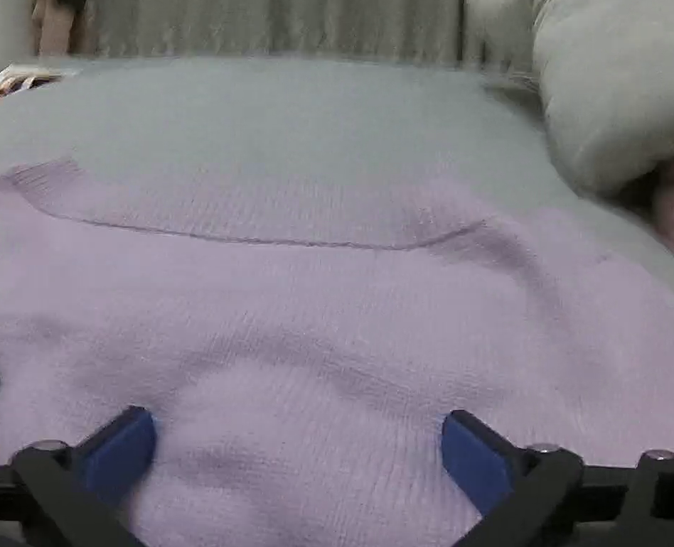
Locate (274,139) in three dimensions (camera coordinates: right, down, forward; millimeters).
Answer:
(-64, -138, 533)

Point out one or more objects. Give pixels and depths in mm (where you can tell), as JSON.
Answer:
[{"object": "rolled grey duvet", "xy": [655, 75], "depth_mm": 352}, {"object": "sweater", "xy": [300, 331]}]

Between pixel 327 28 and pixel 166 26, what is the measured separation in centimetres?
76.0

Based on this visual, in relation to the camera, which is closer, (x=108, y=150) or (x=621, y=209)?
(x=621, y=209)

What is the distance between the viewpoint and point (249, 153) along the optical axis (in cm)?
48.9

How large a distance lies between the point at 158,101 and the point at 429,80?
523 mm

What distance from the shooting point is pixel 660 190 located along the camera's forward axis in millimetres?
386

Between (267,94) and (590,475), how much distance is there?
791 millimetres

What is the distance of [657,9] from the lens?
37.2 centimetres

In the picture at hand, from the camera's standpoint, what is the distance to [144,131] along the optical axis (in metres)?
0.586

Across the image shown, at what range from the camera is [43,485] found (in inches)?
2.84

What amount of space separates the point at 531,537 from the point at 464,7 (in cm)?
235.8

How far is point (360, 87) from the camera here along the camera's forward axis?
34.41 inches

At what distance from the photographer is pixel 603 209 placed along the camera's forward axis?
0.402 meters

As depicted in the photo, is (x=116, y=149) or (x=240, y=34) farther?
(x=240, y=34)

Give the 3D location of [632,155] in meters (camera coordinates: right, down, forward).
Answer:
(0.247, -0.101, 0.388)

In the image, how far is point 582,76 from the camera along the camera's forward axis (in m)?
0.445

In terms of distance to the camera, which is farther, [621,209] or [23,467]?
[621,209]
